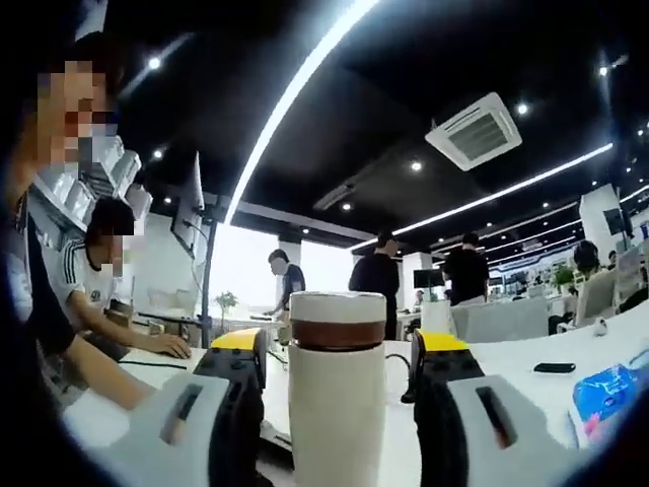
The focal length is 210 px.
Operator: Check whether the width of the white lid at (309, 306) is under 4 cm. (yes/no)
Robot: yes
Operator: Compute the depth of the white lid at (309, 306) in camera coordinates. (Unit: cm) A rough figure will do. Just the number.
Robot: 11
